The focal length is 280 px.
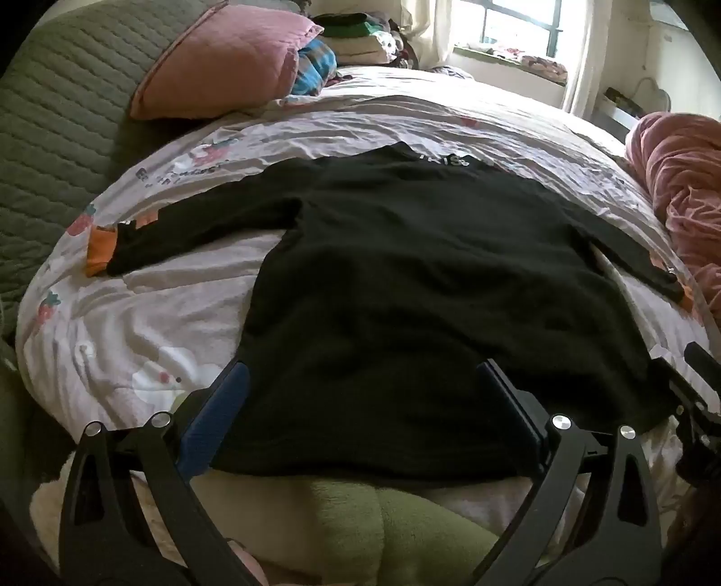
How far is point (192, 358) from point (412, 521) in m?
0.19

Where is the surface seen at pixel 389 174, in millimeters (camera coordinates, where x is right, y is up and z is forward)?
(42, 164, 379)

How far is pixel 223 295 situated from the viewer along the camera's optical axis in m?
0.23

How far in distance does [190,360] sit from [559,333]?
31.4cm

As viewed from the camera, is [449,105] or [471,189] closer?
[471,189]

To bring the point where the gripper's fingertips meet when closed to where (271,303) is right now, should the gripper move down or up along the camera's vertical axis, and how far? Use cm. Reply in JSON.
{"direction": "up", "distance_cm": 2.2}

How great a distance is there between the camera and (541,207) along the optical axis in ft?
1.15

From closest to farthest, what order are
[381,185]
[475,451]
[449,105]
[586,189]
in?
[475,451], [381,185], [586,189], [449,105]

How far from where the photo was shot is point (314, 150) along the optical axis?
0.44 metres

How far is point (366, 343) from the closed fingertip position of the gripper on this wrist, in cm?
6.7

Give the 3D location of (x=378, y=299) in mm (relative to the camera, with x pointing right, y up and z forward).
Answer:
(15, -10, 219)

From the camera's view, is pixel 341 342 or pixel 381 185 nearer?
pixel 341 342

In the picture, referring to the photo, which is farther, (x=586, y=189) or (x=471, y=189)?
(x=586, y=189)

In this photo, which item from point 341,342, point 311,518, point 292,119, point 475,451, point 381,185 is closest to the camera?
point 311,518

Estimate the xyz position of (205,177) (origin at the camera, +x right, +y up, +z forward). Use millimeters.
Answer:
(-255, 181, 382)

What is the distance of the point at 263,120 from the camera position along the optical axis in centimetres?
55.4

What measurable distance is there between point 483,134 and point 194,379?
0.69 metres

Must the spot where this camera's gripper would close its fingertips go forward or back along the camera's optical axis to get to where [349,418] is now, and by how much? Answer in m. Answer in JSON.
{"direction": "forward", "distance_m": 0.029}

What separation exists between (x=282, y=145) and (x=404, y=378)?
44.8 cm

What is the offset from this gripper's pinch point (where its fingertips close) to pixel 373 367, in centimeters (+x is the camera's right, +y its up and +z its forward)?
(1.0, -2.0, 5.5)

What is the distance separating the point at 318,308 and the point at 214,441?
149mm

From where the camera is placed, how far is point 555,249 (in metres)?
0.30

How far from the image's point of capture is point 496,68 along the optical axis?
71.63 inches

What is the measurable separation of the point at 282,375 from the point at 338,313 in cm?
6.4

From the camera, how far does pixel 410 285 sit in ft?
0.76

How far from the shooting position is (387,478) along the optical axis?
127mm

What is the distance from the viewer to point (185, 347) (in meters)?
0.19
